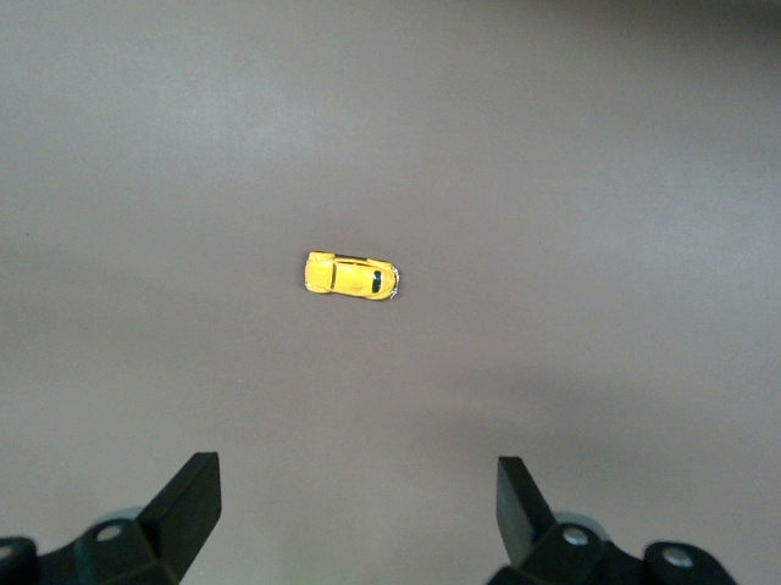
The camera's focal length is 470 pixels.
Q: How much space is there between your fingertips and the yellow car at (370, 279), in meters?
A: 0.383
